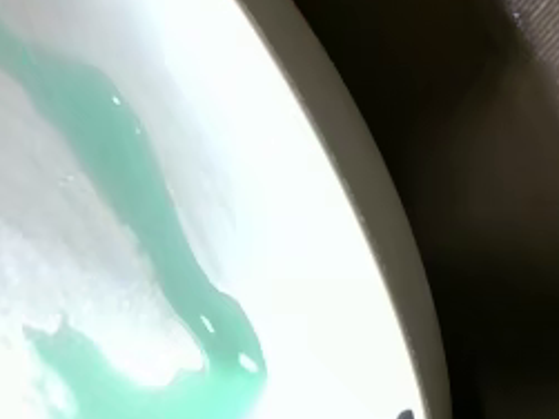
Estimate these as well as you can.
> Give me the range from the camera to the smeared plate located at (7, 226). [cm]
14.0cm
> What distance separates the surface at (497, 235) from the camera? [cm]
8.3cm
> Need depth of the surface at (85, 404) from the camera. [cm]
14.6cm
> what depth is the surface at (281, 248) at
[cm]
10.2cm
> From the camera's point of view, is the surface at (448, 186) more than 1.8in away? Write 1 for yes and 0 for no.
1
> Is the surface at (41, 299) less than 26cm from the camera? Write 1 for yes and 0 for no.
1
